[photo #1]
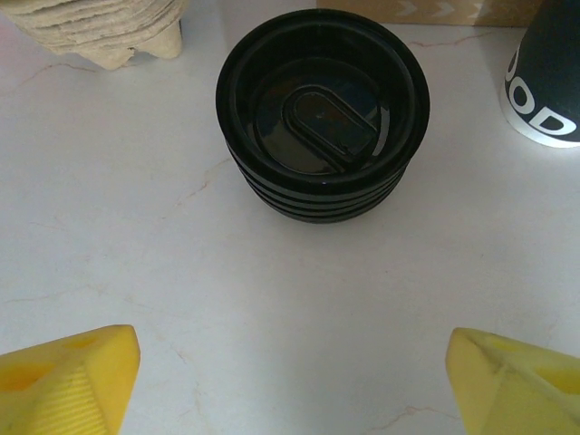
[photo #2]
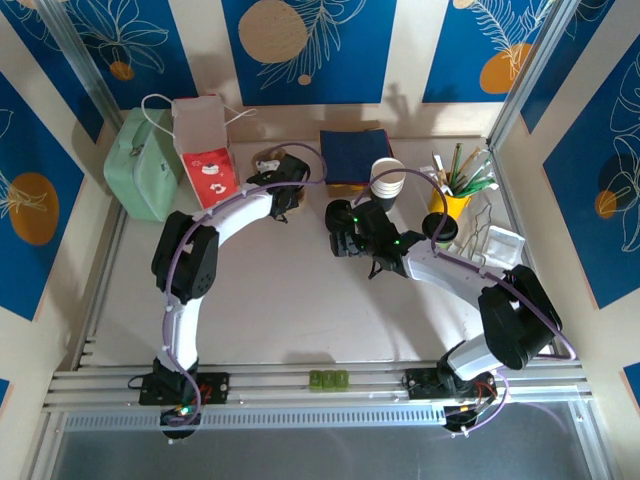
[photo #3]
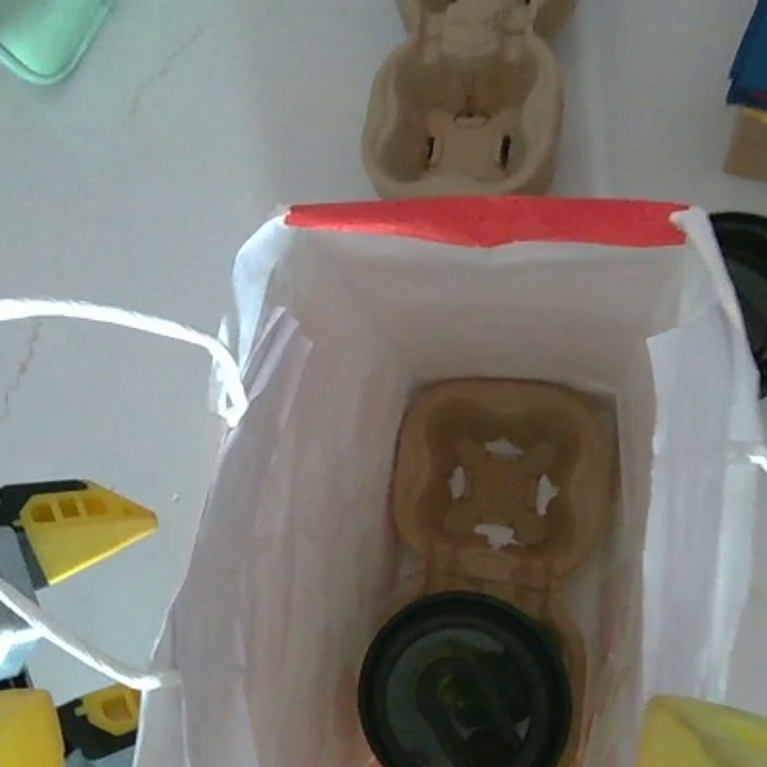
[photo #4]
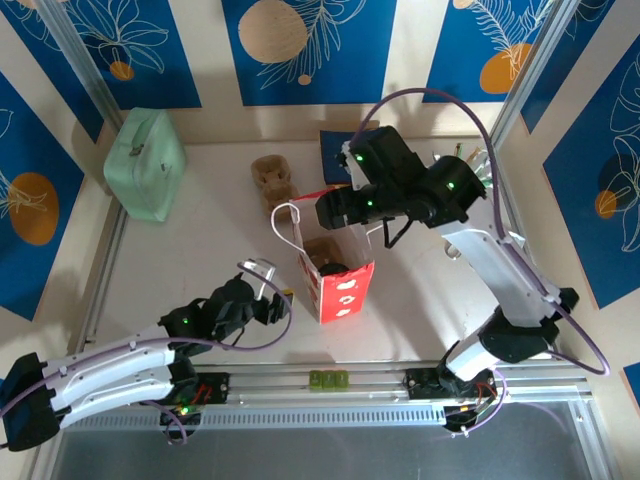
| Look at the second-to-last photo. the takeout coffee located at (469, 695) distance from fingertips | 0.226 meters. |
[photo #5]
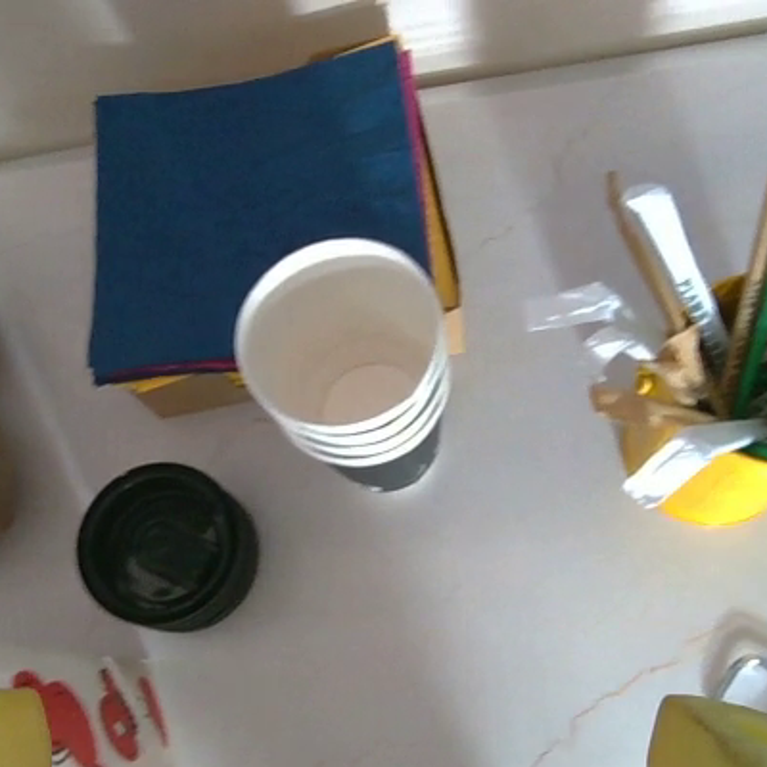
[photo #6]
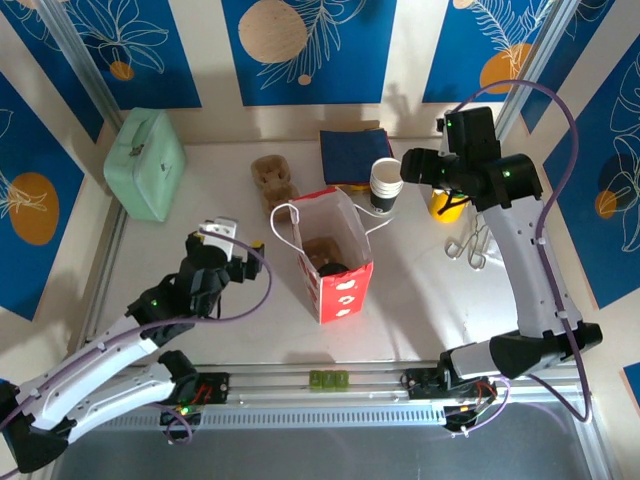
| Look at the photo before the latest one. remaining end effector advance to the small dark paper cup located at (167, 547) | 0.285 meters. |
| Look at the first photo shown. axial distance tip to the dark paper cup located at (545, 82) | 0.106 meters. |
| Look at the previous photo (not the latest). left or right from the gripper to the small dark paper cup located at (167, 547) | Left. |
